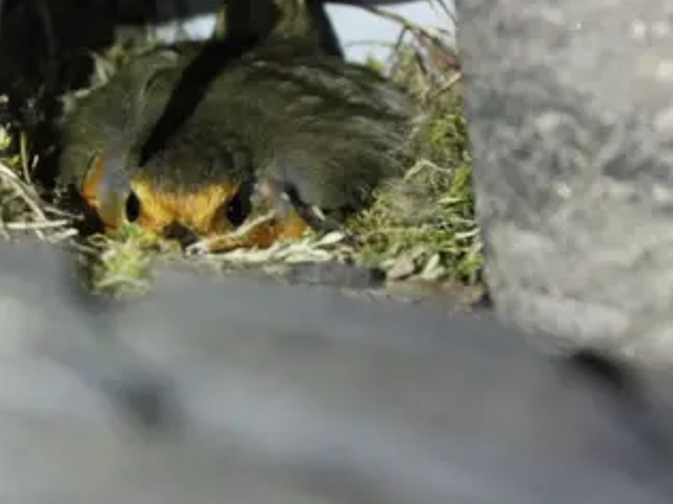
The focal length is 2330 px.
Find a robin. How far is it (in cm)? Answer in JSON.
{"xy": [236, 137], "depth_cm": 45.7}
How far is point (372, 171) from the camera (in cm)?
45.8
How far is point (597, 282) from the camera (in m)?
0.344
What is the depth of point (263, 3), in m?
0.507
